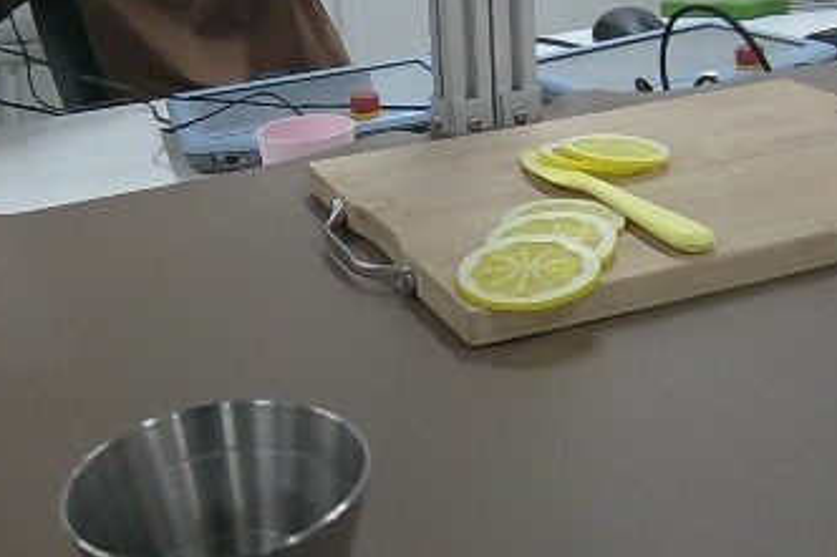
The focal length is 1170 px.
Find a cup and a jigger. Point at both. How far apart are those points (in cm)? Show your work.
Cup: pixel (278, 132), depth ~ 91.4 cm
Jigger: pixel (213, 520), depth ~ 19.8 cm
Difference in the image plane ~ 16.2 cm
Depth difference = 91.4 - 19.8 = 71.6 cm
Straight-line distance = sqrt(difference in the image plane**2 + depth difference**2) = sqrt(16.2**2 + 71.6**2) = 73.4 cm
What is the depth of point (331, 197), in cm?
63.2
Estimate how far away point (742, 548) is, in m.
0.34
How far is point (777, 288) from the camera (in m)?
0.51
